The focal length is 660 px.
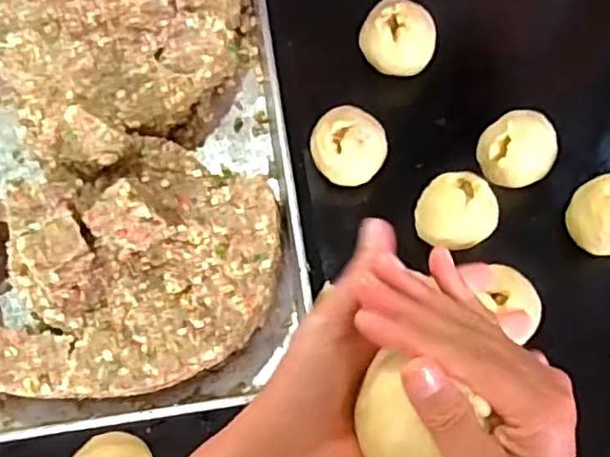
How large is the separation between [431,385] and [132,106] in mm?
514

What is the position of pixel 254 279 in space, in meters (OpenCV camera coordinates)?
(-0.047, 0.051, 0.608)

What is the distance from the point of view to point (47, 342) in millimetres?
591

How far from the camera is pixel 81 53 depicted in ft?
2.334

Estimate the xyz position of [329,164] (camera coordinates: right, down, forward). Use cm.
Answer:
(2.4, -6.1, 67.7)

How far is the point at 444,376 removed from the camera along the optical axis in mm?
272

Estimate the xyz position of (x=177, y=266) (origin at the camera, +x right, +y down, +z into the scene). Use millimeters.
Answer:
(-121, 39, 619)

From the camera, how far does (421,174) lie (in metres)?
0.710

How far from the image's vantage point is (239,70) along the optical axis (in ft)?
2.494

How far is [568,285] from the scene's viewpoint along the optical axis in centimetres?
65.6

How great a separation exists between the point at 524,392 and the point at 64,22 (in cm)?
63.9

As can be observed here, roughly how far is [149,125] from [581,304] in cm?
47.4

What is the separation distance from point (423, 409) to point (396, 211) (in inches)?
17.63

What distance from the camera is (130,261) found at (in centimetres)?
62.0

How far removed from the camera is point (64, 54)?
711mm

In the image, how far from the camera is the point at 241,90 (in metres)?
0.754
